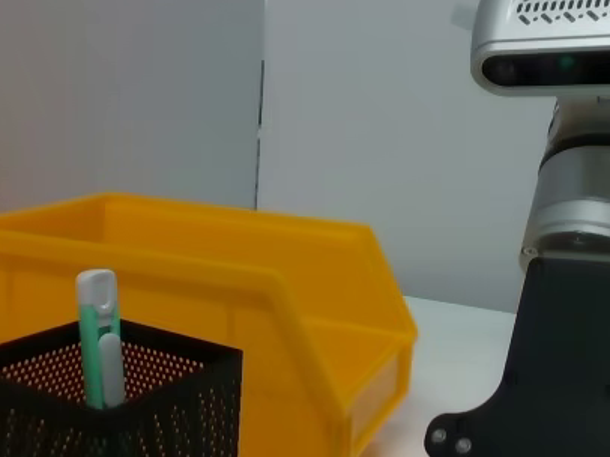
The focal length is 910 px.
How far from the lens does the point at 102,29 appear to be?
668mm

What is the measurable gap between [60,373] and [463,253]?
60.5cm

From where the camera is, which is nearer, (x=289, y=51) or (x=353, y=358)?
(x=353, y=358)

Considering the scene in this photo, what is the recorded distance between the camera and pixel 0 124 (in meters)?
0.586

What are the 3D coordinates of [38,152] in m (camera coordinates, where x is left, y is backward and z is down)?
(0.178, -0.621, -0.051)

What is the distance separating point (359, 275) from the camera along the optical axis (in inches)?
21.30

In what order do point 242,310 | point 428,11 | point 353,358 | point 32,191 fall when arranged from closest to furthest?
point 242,310
point 353,358
point 32,191
point 428,11

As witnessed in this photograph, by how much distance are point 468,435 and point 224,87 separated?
59.0 centimetres

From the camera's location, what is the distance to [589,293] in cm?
32.6

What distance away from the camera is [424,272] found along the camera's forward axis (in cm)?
92.2

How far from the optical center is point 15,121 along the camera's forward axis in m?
0.597

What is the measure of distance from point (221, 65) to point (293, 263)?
1.106 feet

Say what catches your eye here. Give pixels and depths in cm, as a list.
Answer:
- knife (98, 335): 35.5 cm
- pen holder (92, 454): 28.6 cm

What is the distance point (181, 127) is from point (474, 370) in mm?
319

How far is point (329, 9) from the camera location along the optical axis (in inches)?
35.20

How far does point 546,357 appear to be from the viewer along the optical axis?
31.5cm

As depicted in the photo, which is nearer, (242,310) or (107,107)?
(242,310)

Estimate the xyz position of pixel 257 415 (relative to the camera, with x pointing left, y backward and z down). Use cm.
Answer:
(2.2, -43.9, 8.9)
